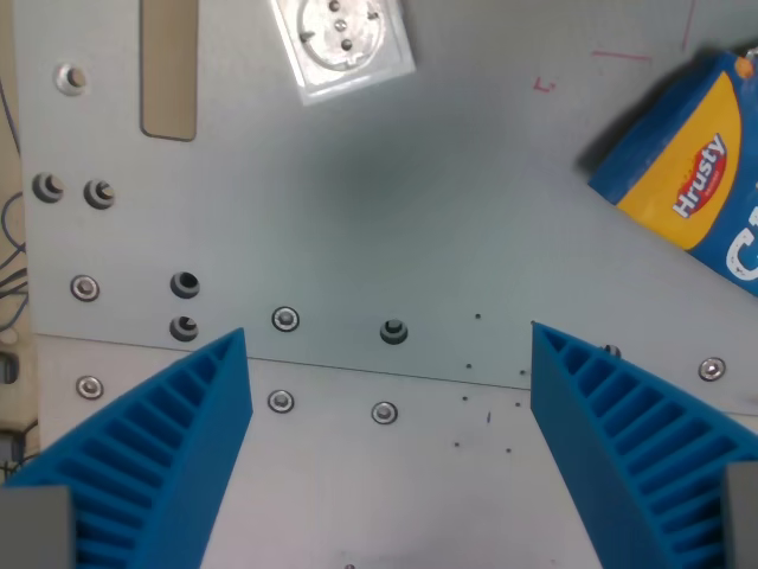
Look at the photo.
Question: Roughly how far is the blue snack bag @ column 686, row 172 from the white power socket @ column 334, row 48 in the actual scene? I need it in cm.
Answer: Just about 20.0 cm.

